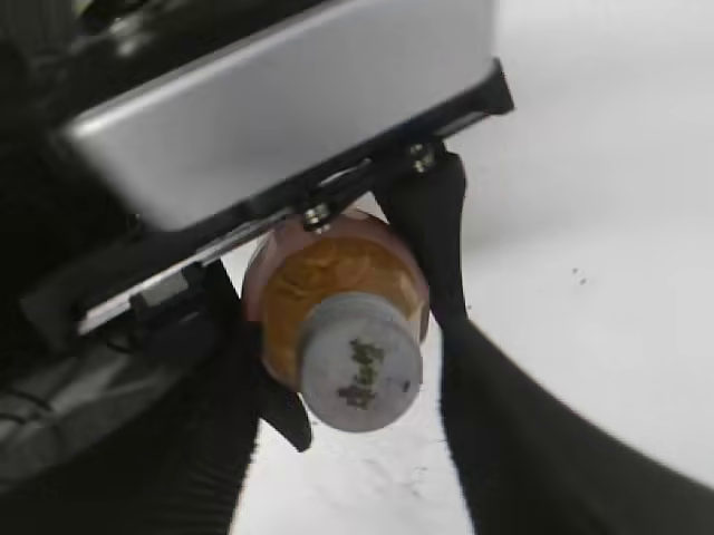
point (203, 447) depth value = 74 millimetres
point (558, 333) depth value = 362 millimetres
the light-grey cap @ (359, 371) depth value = 123 millimetres
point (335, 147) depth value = 90 millimetres
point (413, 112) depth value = 92 millimetres
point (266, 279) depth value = 162 millimetres
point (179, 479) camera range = 66 millimetres
